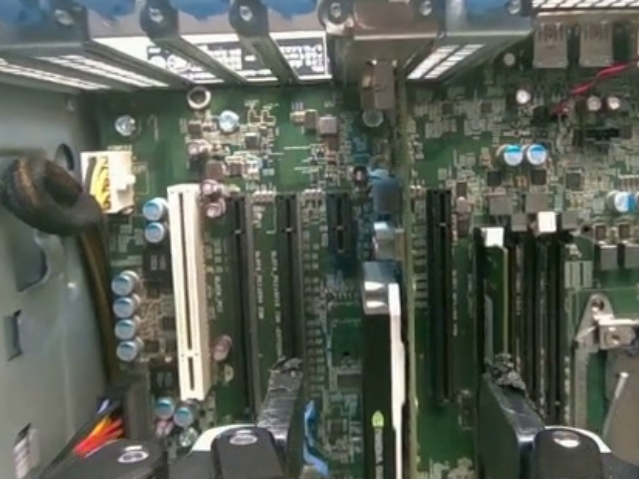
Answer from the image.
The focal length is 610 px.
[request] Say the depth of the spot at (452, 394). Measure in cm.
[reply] Approximately 25.5 cm.
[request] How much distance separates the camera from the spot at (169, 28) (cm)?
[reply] Approximately 13.9 cm.
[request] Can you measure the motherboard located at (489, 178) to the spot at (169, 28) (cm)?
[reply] Approximately 15.2 cm.
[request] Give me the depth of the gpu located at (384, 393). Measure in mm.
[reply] Approximately 191 mm.
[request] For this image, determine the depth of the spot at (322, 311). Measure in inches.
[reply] Approximately 10.2 in.
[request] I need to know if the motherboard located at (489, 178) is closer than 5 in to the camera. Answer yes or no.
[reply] No.
